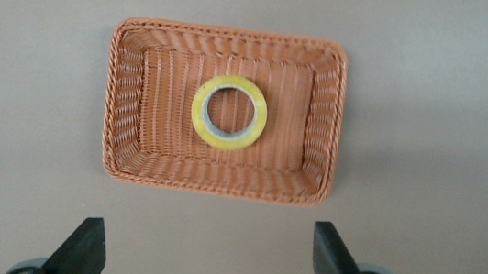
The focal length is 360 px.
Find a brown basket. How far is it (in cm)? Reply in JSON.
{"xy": [160, 60], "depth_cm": 57.4}
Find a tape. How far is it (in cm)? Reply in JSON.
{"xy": [217, 138], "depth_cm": 53.1}
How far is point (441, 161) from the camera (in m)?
0.575
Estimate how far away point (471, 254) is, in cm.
58.5
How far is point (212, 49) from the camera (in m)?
0.554
